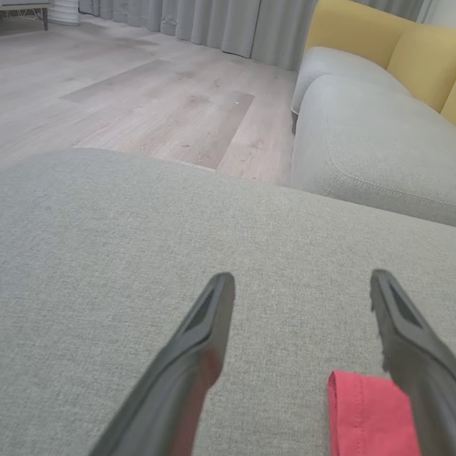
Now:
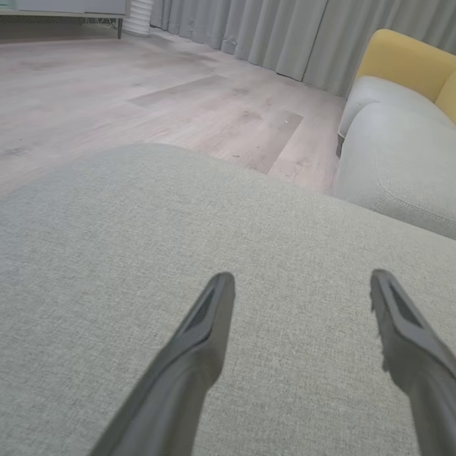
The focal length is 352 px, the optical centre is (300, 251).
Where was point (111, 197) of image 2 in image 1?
[12, 223]
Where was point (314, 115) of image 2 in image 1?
[266, 93]
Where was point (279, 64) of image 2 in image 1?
[224, 42]
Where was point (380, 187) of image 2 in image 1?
[333, 166]
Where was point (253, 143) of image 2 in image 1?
[202, 129]
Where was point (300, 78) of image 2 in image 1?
[248, 55]
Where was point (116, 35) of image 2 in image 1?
[42, 26]
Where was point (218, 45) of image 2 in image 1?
[157, 27]
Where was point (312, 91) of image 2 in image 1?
[262, 67]
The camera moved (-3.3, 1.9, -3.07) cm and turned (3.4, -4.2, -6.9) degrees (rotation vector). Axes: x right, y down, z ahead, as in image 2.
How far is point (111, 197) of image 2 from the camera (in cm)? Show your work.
Match in image 1: (12, 223)
Lens distortion: too large to triangulate
Depth by eye ~ 32.8 cm
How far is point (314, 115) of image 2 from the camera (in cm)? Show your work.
Match in image 1: (266, 93)
Lens distortion: small
With the camera's turn undone = (266, 93) rotated by (-3.4, 4.2, 6.9) degrees = (310, 116)
Shift in x = 310 - 314 = -4 px, too small to triangulate
Depth by eye ~ 252.7 cm
